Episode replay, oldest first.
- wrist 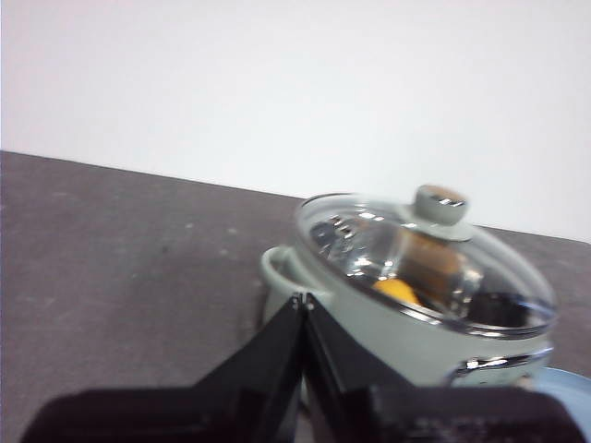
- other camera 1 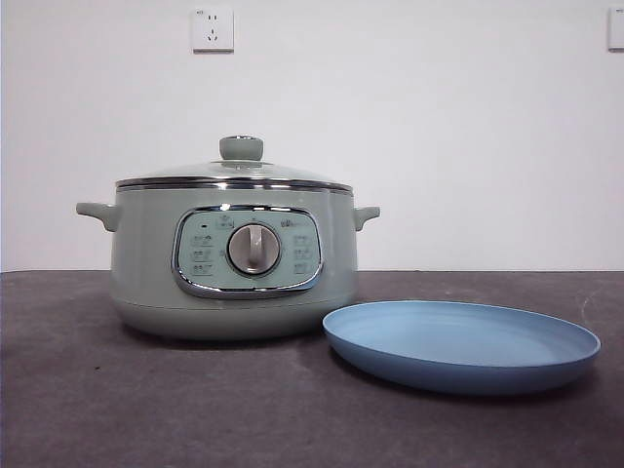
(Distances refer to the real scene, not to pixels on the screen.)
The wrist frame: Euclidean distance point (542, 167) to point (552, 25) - 30.5 cm
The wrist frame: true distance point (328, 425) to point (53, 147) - 79.0 cm
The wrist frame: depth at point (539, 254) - 87.1 cm
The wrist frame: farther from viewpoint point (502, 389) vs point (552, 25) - point (552, 25)
